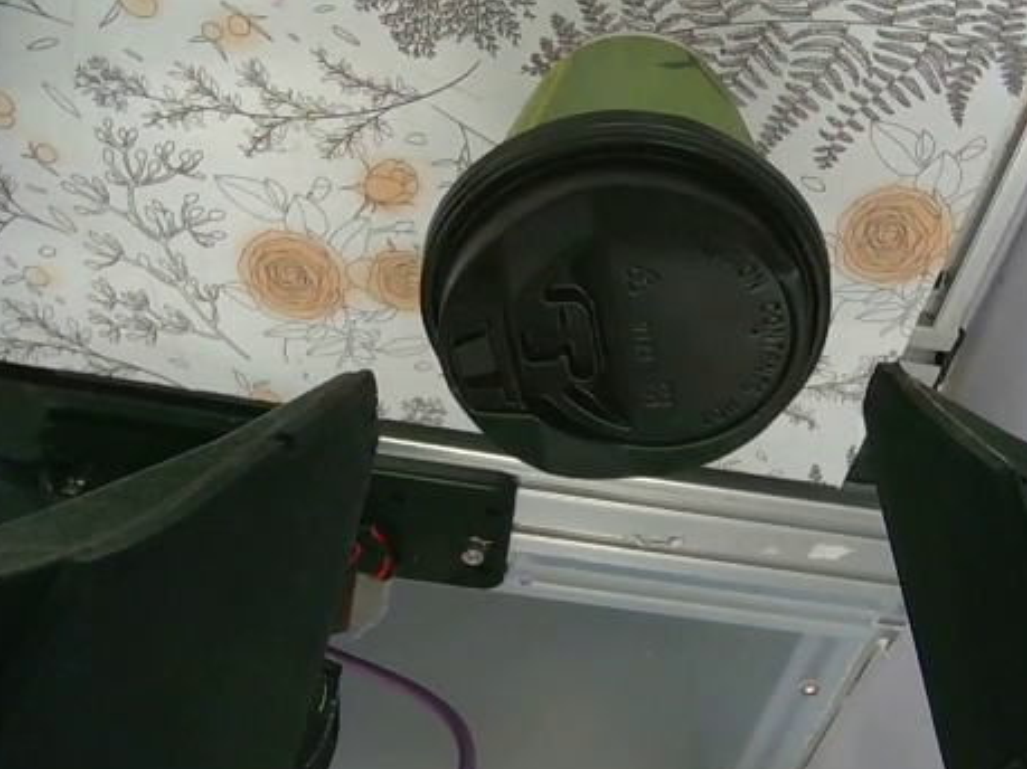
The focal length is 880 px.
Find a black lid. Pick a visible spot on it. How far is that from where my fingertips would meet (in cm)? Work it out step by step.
Where the fingertips would meet: at (621, 389), depth ≈ 14.9 cm
Black lid: at (625, 298), depth ≈ 18.0 cm
Forward = object depth − fingertip depth = 18.0 − 14.9 = 3.1 cm
Right of the fingertips ≈ 0.1 cm
Down from the fingertips ≈ -1.5 cm
Total distance = √(forward² + right² + down²) = √(3.1² + 0.1² + (-1.5)²) = 3.4 cm
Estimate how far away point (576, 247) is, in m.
0.173
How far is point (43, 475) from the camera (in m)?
0.377
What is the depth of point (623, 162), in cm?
17.0
